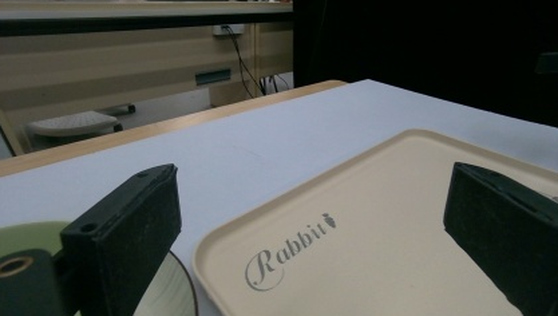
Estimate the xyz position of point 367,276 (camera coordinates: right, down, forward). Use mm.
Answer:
(65, 88, 213)

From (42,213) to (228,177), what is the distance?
17.3cm

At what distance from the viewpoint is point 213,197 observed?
0.291 meters

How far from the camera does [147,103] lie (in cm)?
208.2

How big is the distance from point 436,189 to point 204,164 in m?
0.264

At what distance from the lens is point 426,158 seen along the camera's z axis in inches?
14.51

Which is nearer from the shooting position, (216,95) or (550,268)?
(550,268)

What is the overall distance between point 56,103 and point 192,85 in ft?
1.843

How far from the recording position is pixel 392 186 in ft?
1.029

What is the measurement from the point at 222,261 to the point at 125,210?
166 mm

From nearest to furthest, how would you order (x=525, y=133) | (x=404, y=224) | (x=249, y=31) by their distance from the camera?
(x=404, y=224)
(x=525, y=133)
(x=249, y=31)

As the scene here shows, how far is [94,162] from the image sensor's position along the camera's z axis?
340 millimetres

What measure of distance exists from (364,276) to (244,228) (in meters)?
0.104

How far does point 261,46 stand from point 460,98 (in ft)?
3.394

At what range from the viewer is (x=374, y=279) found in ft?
0.693

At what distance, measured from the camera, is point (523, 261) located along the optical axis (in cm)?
6.7

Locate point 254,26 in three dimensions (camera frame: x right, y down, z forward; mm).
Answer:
(-123, -680, 1488)

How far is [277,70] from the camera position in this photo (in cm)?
170.8

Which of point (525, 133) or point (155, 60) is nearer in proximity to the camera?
point (525, 133)

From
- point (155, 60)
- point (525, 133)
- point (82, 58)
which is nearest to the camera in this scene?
point (525, 133)

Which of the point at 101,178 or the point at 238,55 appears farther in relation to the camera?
the point at 238,55

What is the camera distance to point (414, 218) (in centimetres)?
26.9

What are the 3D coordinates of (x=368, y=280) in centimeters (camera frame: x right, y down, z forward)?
(6.5, 8.9, 21.0)
